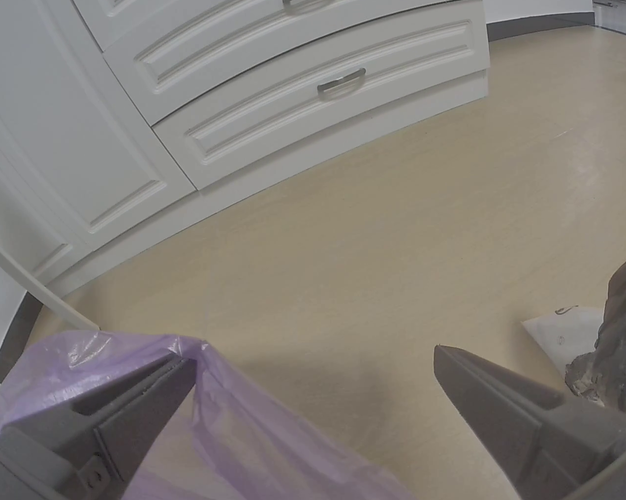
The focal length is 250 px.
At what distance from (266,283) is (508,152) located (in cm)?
50.1

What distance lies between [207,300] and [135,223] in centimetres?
35.2

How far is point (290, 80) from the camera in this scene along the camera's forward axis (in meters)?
0.438

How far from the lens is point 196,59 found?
36.9 cm

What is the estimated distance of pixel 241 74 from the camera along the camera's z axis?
16.16 inches

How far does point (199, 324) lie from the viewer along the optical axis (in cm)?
40.9

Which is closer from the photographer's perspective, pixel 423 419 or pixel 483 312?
pixel 423 419

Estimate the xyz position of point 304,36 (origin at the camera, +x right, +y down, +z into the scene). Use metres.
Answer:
(-0.016, -0.394, 0.378)

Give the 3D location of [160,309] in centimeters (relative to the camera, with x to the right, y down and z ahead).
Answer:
(-30.8, 12.6, 46.9)

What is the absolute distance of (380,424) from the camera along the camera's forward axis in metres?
0.229

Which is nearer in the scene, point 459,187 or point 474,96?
point 459,187

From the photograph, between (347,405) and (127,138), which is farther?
(127,138)

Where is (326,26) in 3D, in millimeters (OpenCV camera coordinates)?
(25, -412, 371)

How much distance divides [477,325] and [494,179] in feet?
0.856

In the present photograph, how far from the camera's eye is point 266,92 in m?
0.448

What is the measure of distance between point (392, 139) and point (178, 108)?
47.8 centimetres

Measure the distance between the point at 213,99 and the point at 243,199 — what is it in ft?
0.841

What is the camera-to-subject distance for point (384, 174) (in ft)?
1.572

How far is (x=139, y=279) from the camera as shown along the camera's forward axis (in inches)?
22.87

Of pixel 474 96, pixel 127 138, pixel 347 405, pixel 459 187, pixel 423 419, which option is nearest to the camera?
pixel 423 419

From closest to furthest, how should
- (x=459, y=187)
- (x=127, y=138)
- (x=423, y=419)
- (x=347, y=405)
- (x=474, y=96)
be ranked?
1. (x=423, y=419)
2. (x=347, y=405)
3. (x=459, y=187)
4. (x=127, y=138)
5. (x=474, y=96)

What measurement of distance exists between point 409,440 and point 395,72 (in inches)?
24.64

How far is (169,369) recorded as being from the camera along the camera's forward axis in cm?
7.4
